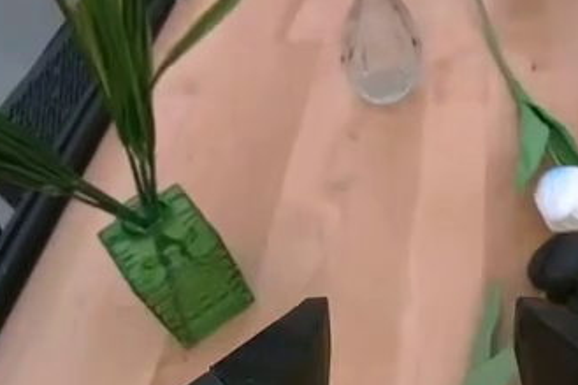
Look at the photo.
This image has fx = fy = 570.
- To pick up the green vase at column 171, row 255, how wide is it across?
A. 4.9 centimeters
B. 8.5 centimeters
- A
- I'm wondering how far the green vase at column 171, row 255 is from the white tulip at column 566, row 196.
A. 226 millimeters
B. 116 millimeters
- A
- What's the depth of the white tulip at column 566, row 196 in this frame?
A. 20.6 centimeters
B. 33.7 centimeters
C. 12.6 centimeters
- B
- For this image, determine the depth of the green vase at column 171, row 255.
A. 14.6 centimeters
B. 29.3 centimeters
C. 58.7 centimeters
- B
